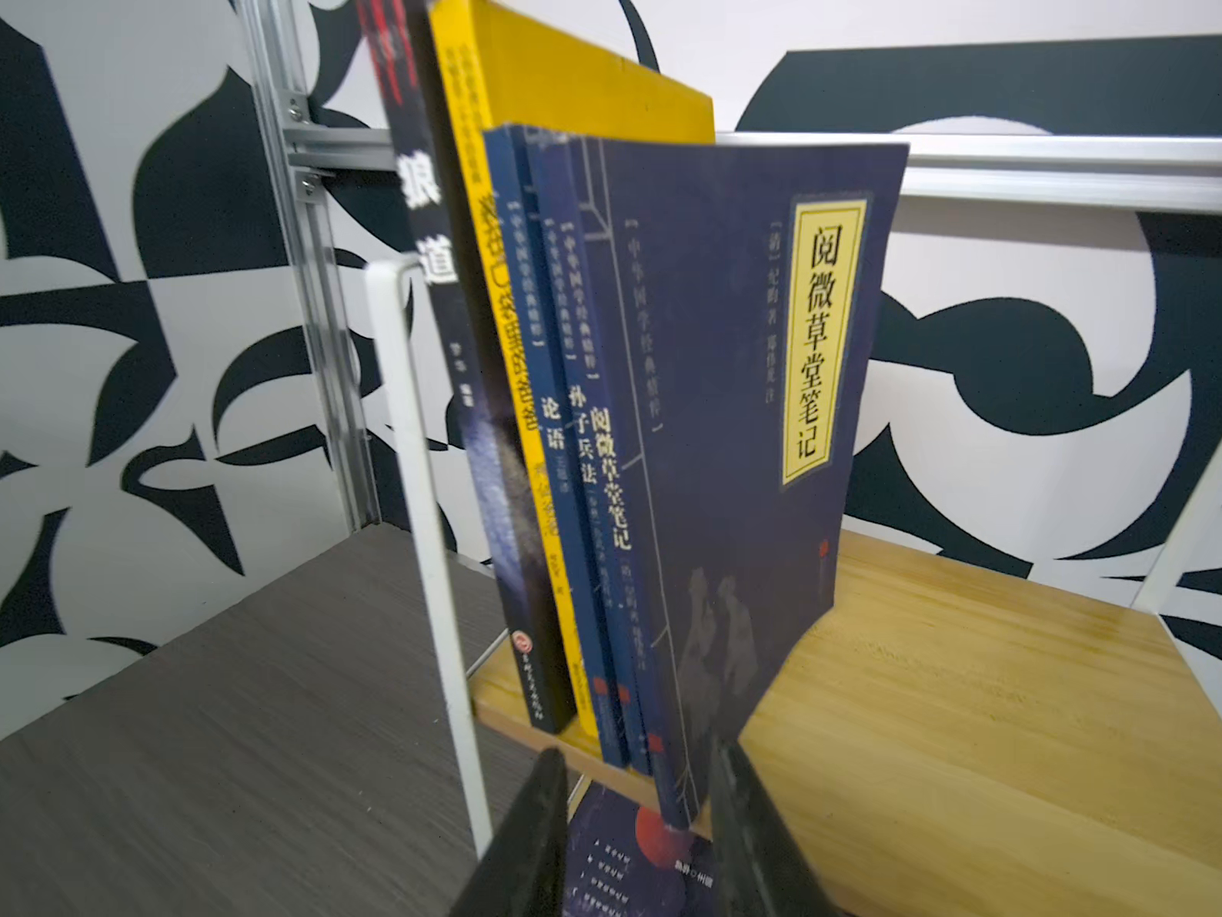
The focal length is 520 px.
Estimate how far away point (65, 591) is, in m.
0.462
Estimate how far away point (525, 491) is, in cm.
16.2
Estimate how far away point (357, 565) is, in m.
0.590
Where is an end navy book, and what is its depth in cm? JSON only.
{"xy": [736, 440], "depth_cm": 16.9}
